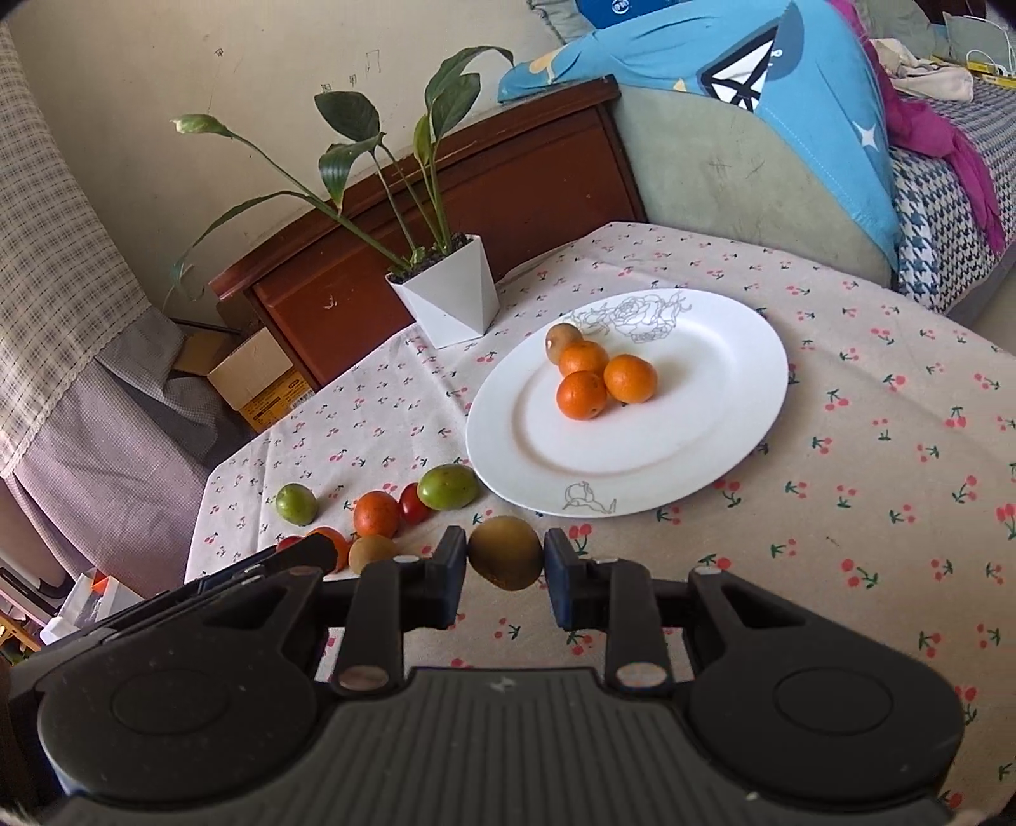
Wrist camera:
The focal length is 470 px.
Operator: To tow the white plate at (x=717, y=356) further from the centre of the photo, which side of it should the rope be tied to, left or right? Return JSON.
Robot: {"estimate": "right"}
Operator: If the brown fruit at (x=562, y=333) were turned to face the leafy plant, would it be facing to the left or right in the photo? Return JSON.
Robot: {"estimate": "left"}
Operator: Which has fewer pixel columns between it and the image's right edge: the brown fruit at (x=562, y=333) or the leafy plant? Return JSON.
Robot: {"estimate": "the brown fruit"}
